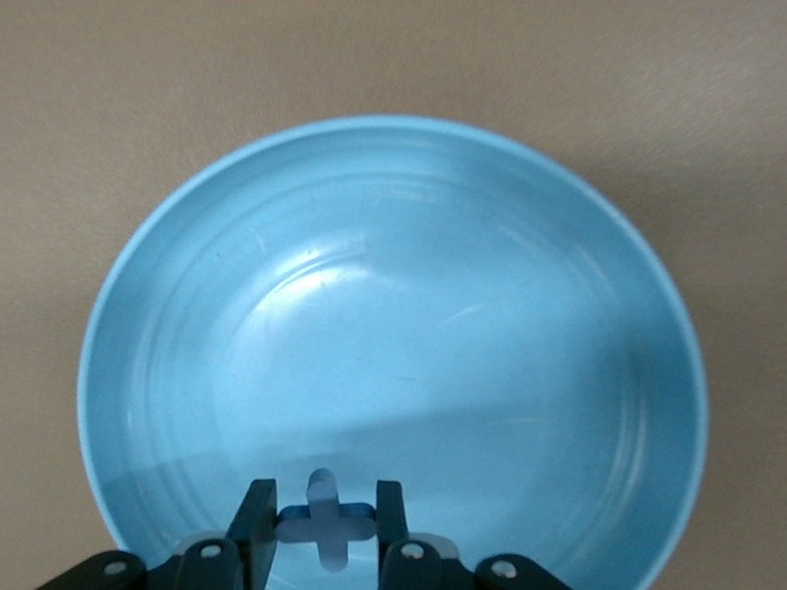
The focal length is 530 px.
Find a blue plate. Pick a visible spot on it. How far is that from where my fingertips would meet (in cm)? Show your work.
Where the fingertips would meet: at (324, 530), depth: about 16.4 cm
Blue plate: at (190, 270), depth: about 17.6 cm
Forward = object depth - fingertip depth = 17.6 - 16.4 = 1.2 cm
Right of the fingertips: about -4.6 cm
Down from the fingertips: about -8.3 cm
Distance = sqrt(forward^2 + right^2 + down^2) = sqrt(1.2^2 + (-4.6)^2 + (-8.3)^2) = 9.6 cm
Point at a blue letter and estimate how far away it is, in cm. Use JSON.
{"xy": [339, 516], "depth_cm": 15.2}
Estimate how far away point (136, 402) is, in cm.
18.5
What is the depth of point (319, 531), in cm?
15.3
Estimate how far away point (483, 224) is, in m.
0.168
